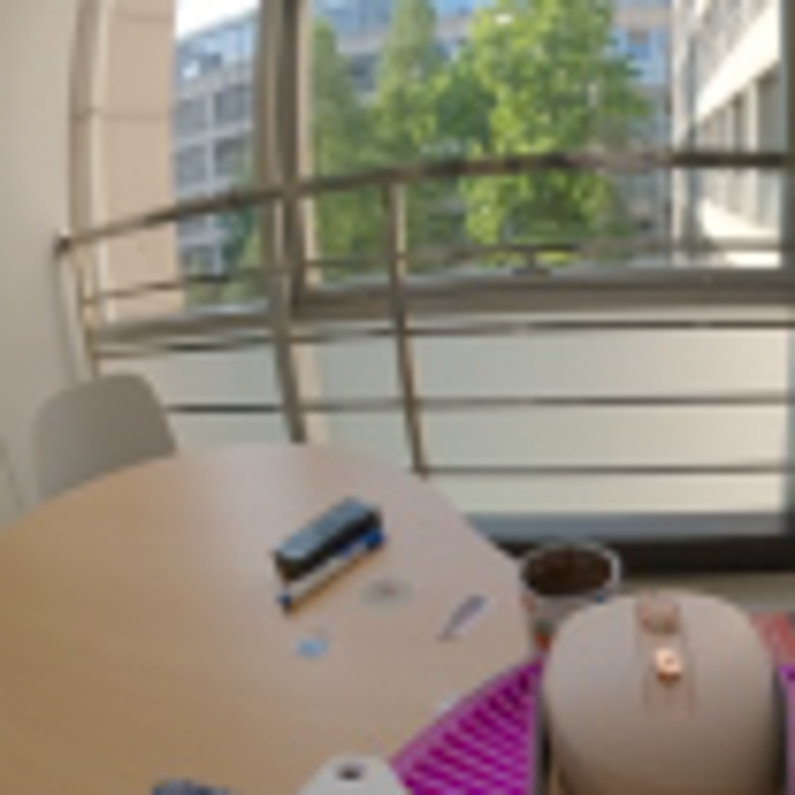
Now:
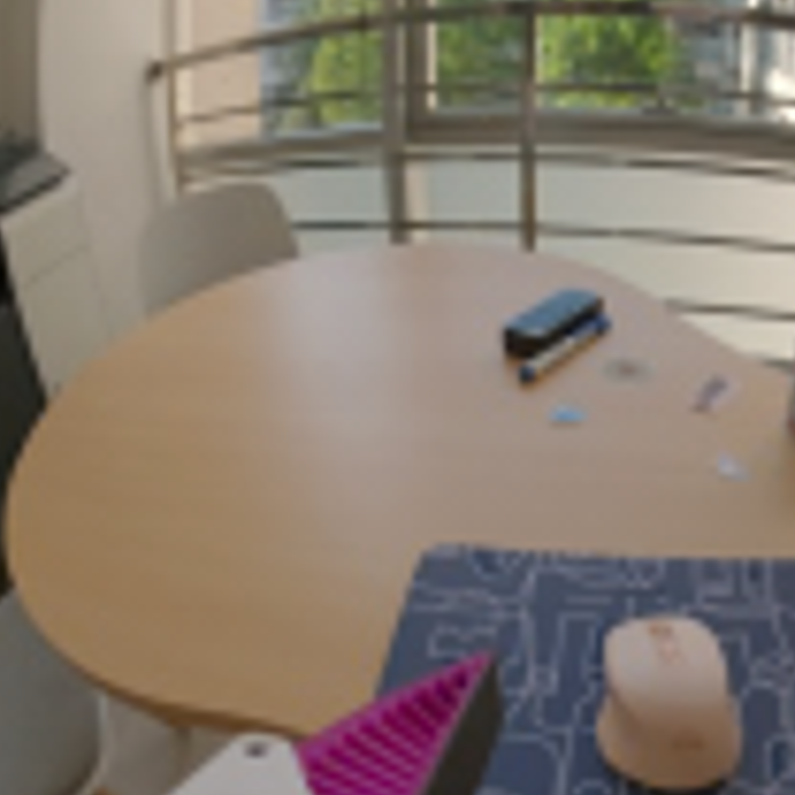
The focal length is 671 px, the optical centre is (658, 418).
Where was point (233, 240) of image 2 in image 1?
[113, 434]
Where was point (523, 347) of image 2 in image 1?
[289, 570]
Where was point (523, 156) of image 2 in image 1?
[397, 331]
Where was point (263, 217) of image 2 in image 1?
[141, 411]
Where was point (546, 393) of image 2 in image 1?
[304, 620]
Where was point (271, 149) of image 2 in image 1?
[171, 330]
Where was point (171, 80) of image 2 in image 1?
[77, 256]
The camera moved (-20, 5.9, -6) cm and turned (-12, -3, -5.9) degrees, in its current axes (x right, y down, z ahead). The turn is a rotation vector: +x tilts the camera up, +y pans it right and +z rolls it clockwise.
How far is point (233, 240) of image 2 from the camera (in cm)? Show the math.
In image 1: (113, 434)
Lens distortion: too large to triangulate
Estimated depth ≈ 113.5 cm
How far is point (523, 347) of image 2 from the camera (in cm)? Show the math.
In image 1: (289, 570)
Lens distortion: too large to triangulate
Estimated depth ≈ 66.0 cm
